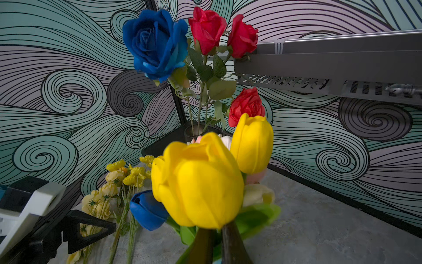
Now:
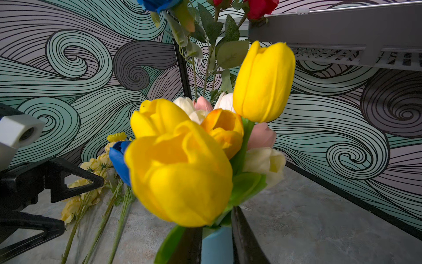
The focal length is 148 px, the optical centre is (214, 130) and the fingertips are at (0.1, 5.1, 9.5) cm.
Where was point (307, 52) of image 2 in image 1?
[286, 79]
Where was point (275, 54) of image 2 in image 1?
[256, 129]
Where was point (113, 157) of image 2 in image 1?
[133, 209]
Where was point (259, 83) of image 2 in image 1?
[246, 151]
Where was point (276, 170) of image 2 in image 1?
[269, 202]
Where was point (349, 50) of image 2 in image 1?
[320, 78]
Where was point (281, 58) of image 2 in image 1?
[261, 132]
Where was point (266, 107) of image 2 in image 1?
[254, 164]
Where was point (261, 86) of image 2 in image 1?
[248, 151]
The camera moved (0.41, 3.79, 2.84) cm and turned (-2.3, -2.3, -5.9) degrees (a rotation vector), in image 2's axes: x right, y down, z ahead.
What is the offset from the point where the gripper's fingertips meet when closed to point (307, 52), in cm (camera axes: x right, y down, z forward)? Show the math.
Match in image 1: (286, 79)
Lens distortion: small, but non-square pixels can throw off triangulation
Depth ≈ 23.9 cm
Right of the camera ≈ 14.9 cm
Down from the camera ≈ -11.7 cm
From the fingertips = (right, down, depth) - fingertips = (14.9, -11.7, 23.9) - (0.1, 5.1, 9.5) = (14.8, -16.8, 14.4) cm
Would closing now pinch that exact spot? no
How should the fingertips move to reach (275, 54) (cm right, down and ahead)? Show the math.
Match in image 1: (256, 129)
Lens distortion: small
With the camera's turn undone = (256, 129) rotated by (2.3, 2.3, 5.9) degrees = (263, 128)
Parallax in y = 128 - 54 = 74 px
Pixels from centre = 128 - 130 = -2 px
Depth = (focal length × move down - pixels from centre × move ahead) / parallax = (148 × 3.79 - (-2) × 2.84) / 74 = (560.92 - (-5.68)) / 74 = 566.6 / 74 = 7.7 cm
Right of the camera ≈ 3.1 cm
Down from the camera ≈ -3.7 cm
From the fingertips = (right, down, depth) - fingertips = (3.1, -3.7, 7.7) - (0.1, 5.1, 9.5) = (3.0, -8.8, -1.8) cm
Would closing now pinch that exact spot? no
